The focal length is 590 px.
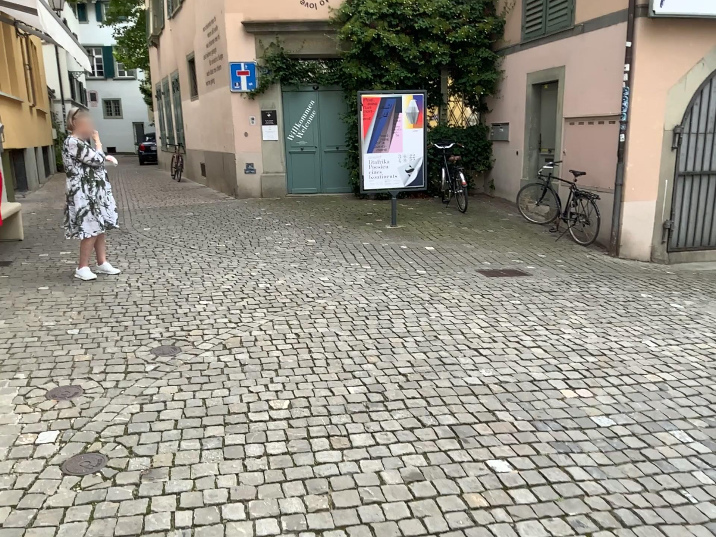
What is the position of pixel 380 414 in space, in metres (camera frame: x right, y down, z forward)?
(0.15, 0.76, 3.10)

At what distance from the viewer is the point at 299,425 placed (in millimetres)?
2955

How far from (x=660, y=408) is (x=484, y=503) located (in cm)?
154

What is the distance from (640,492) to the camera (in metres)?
2.52

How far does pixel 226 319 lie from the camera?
4.53m

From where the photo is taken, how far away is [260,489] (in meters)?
2.42

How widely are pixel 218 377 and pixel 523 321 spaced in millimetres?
2483

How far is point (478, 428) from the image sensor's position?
2986 millimetres

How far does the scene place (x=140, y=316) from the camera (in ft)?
14.9

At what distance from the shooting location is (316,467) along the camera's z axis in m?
2.60

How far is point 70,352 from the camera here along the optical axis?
3.80 metres

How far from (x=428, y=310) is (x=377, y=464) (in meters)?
2.39

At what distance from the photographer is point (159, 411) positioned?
306 centimetres

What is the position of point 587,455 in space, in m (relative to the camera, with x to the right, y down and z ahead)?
(1.10, 0.88, 2.79)

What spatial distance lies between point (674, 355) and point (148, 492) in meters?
3.52

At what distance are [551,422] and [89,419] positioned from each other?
2341 mm

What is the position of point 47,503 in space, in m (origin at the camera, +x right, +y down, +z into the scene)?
(-1.17, 0.90, 2.29)
